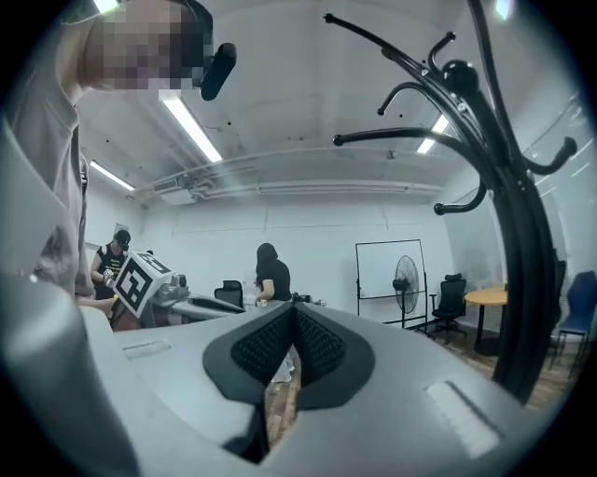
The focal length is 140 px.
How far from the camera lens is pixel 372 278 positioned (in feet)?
6.639

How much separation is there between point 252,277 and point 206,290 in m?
1.103

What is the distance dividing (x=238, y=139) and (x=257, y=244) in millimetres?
2061

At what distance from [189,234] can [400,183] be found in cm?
451.4

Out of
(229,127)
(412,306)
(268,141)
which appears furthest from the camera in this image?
(268,141)

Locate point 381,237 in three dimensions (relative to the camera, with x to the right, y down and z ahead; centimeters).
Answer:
(163.6, 5.1, 247.0)

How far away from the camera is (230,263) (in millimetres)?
2577

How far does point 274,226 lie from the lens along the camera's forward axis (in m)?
2.719

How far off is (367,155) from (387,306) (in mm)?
2835

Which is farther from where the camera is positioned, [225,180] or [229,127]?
[225,180]

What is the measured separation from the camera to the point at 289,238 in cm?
263.3

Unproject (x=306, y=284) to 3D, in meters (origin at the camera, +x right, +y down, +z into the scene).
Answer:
(0.168, 0.877, 2.375)

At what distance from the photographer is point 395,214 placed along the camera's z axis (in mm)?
2558

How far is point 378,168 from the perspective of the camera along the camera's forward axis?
260.7cm

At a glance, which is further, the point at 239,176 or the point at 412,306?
the point at 239,176

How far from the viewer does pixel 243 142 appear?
92.25 inches

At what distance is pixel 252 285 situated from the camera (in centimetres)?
230.9
